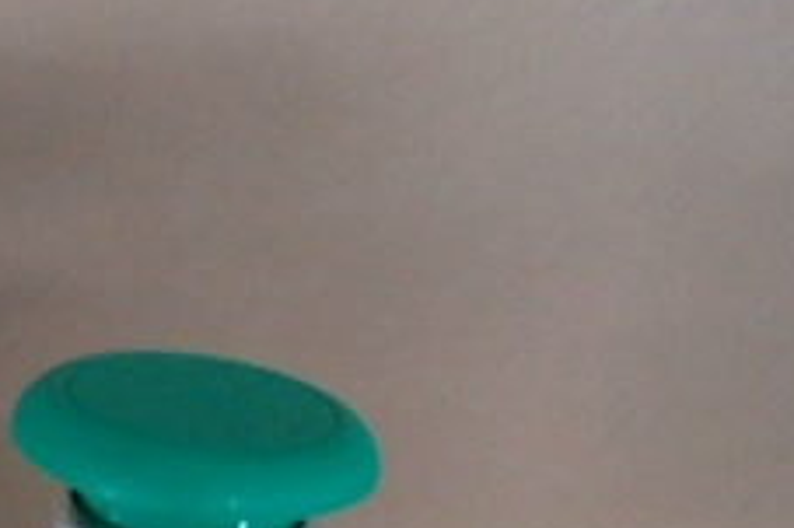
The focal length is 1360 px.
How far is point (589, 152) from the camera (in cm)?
30.7
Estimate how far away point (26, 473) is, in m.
0.330
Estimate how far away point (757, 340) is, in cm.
31.4
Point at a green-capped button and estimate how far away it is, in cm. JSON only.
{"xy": [201, 452], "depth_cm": 13.0}
